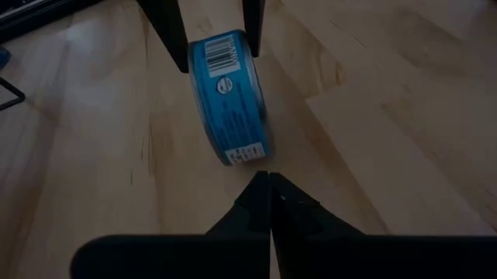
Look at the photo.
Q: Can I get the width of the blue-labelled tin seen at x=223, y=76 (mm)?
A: Roughly 35 millimetres.
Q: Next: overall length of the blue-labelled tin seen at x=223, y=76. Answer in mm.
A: Roughly 73 millimetres.
